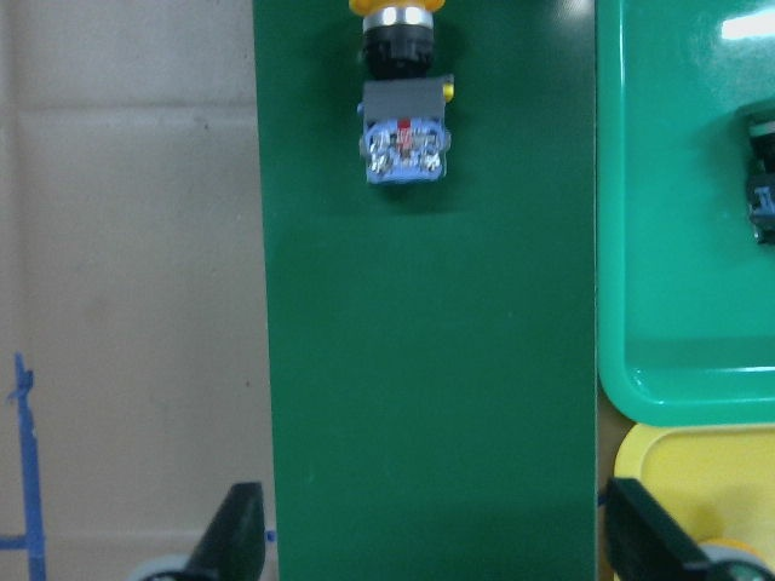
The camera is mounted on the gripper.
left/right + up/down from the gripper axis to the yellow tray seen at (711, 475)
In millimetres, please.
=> It's 177 millimetres to the right and 66 millimetres down in the gripper's frame.
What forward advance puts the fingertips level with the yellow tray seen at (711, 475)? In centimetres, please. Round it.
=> Still 16 centimetres.
